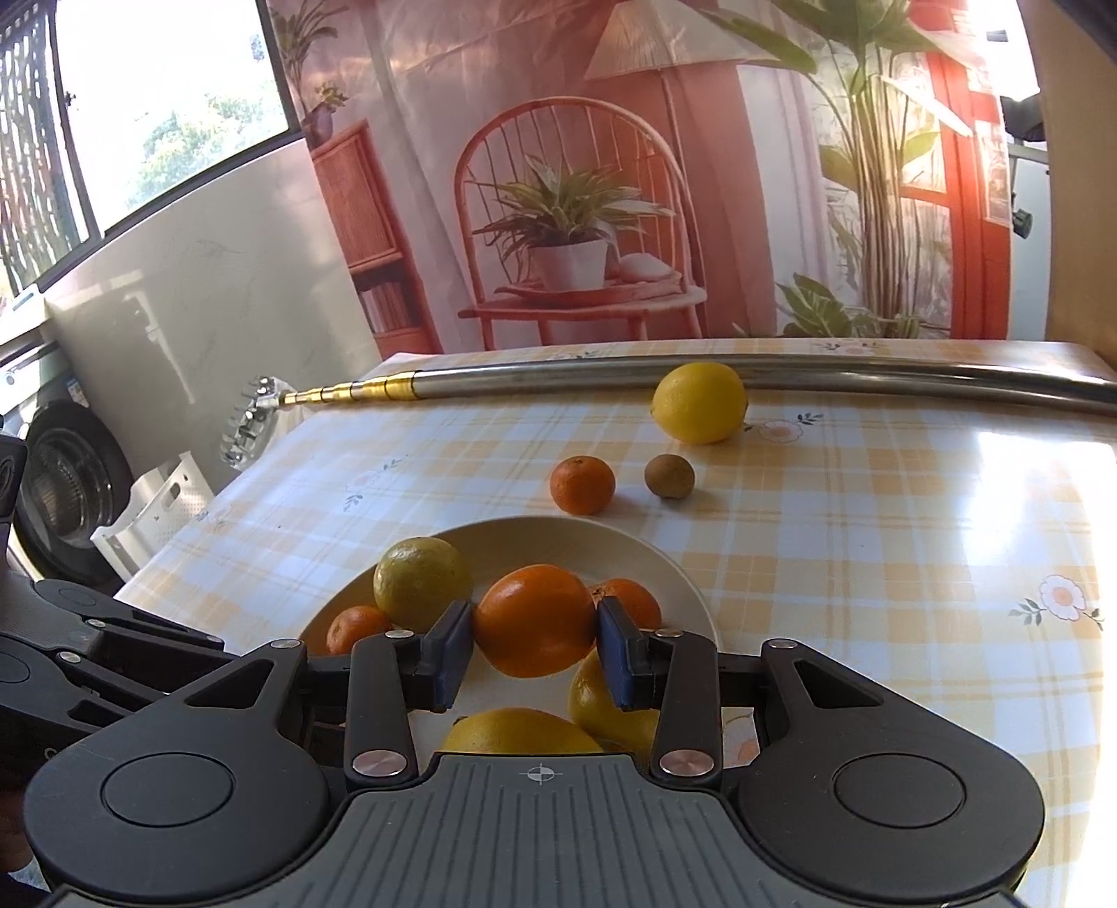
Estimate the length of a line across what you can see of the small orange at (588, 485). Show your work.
Actual size: about 3.7 cm
Endpoints: (549, 485), (615, 485)
Apparent size = 615 - 549 = 66 px
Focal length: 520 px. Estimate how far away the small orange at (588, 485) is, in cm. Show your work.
Depth = focal length * actual size / apparent size = 520 * 3.7 / 66 = 29.2 cm
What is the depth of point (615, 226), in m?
0.73
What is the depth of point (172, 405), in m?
1.19
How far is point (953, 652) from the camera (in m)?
0.16
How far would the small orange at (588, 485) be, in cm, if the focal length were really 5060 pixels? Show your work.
Depth = focal length * actual size / apparent size = 5060 * 3.7 / 66 = 283.7 cm
